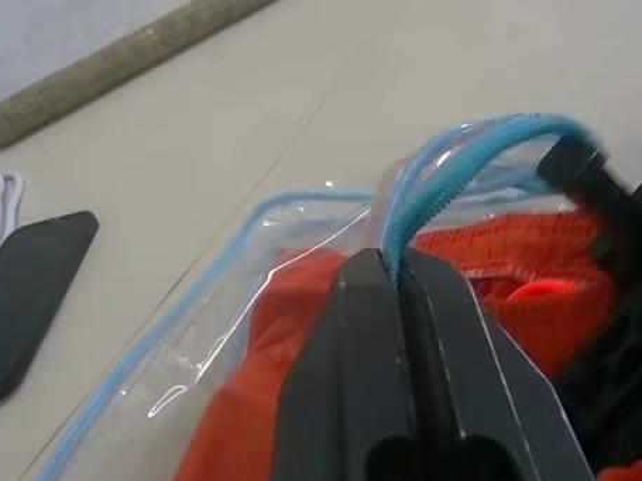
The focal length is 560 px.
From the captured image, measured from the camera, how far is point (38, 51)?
0.640 meters

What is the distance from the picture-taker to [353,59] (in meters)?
0.453

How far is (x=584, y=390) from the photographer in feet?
0.453

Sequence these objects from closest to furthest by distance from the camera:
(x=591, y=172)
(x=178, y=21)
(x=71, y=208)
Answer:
1. (x=591, y=172)
2. (x=71, y=208)
3. (x=178, y=21)

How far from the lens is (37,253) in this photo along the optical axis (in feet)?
1.138

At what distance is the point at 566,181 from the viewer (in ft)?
0.460

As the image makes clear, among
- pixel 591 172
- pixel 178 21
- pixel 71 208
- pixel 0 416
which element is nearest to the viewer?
pixel 591 172

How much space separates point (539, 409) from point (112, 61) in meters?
0.576

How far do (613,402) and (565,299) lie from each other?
34 millimetres

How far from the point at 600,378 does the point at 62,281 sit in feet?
0.930

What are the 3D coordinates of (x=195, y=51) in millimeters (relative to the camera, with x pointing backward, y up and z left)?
(-578, 199, 131)

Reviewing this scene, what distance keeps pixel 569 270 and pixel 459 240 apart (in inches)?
1.42

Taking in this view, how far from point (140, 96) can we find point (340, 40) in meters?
0.196

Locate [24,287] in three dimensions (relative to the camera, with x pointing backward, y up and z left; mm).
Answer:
(-323, -27, 172)

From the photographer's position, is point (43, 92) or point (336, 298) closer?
point (336, 298)

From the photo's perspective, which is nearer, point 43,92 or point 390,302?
point 390,302

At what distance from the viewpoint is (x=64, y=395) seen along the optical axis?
26.0 centimetres

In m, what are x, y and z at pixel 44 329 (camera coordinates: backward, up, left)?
(-0.295, -0.047, 0.146)

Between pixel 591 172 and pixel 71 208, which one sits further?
pixel 71 208

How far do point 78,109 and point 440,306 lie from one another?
55.2 centimetres

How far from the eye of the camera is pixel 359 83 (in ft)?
1.362

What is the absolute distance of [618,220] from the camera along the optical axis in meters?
0.143

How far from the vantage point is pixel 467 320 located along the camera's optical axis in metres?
0.071
